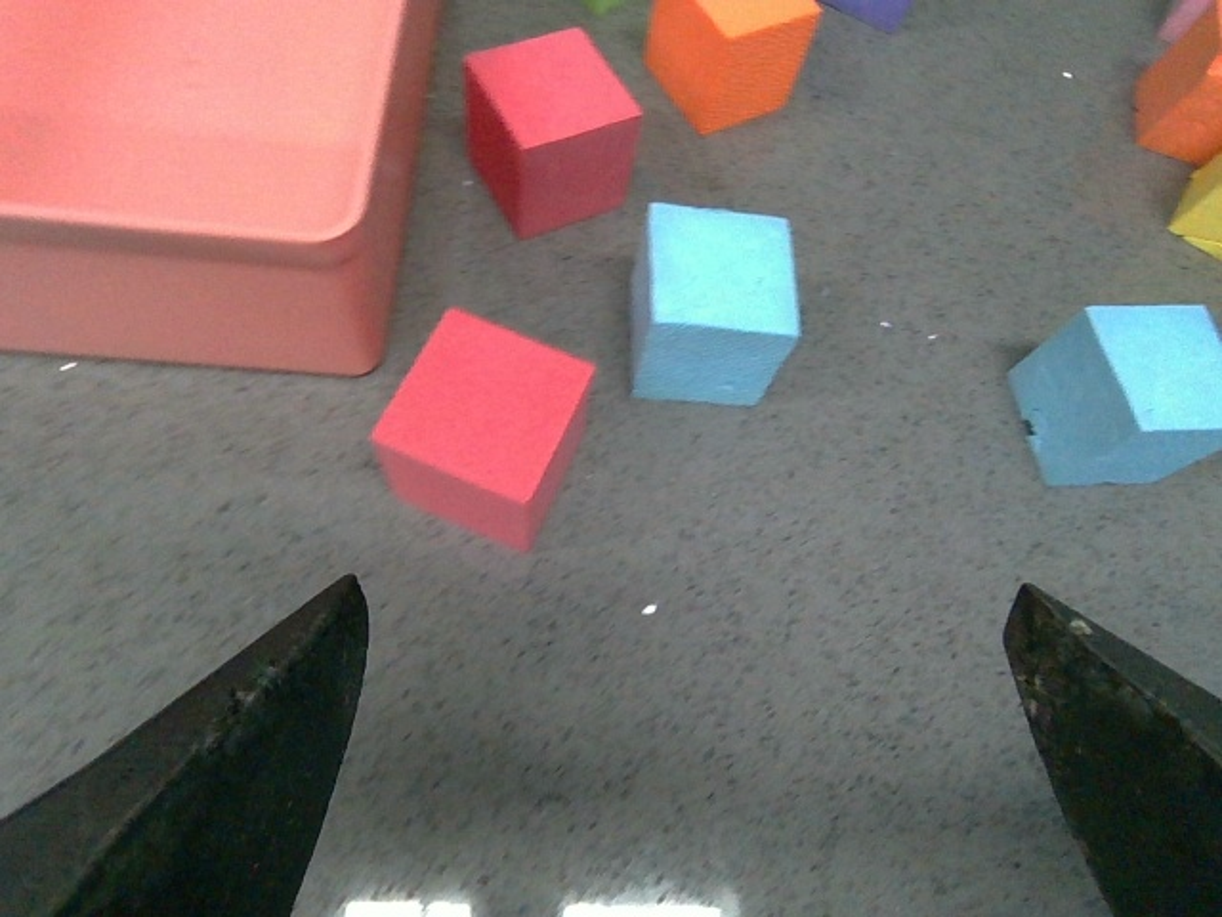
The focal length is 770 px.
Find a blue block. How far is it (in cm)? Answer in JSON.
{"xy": [1117, 396], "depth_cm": 31.0}
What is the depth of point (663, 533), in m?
0.320
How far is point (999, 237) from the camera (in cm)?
41.8
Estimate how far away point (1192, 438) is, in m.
0.310
